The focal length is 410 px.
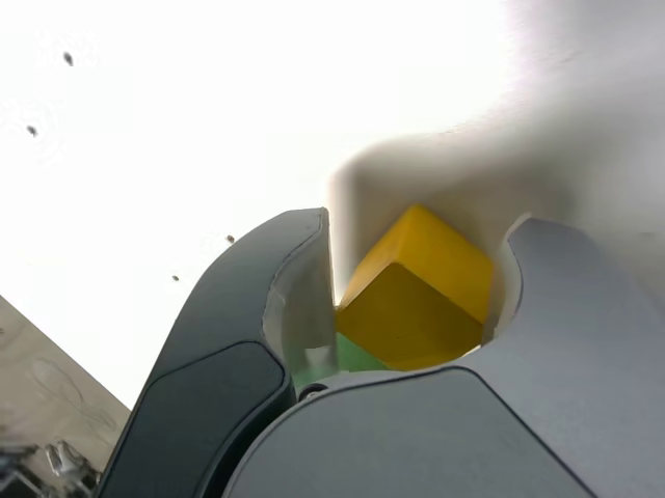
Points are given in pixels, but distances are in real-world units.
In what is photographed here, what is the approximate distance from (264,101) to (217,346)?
0.111m

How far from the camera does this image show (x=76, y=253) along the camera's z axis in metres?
0.263

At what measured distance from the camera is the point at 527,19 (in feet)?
0.374

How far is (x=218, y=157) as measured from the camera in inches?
7.07

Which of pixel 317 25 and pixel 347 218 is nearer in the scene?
pixel 317 25

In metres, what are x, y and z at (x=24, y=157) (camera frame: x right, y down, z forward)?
(-0.173, -0.052, 0.228)

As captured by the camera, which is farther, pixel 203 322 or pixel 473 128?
pixel 473 128

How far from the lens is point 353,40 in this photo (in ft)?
0.438

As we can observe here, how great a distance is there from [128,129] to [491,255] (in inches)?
6.75

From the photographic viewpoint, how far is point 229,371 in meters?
0.070

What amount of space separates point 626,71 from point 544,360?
98 millimetres

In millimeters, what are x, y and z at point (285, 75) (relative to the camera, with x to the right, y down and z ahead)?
(-16, -64, 148)

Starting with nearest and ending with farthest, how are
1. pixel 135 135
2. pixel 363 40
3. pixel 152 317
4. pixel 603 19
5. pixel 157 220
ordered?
pixel 603 19 < pixel 363 40 < pixel 135 135 < pixel 157 220 < pixel 152 317

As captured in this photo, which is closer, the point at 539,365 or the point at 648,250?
the point at 539,365

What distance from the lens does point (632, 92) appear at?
0.377 ft

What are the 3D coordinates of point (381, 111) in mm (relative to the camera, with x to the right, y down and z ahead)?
(19, -49, 143)

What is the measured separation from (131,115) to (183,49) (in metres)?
0.047

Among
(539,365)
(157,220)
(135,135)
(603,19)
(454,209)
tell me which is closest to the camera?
(539,365)

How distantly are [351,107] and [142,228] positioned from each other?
0.143 metres

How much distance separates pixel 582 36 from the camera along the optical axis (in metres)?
0.112

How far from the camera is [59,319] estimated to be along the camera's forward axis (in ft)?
1.067

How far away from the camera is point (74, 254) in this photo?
26.5 centimetres

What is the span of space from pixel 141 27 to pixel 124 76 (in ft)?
0.082
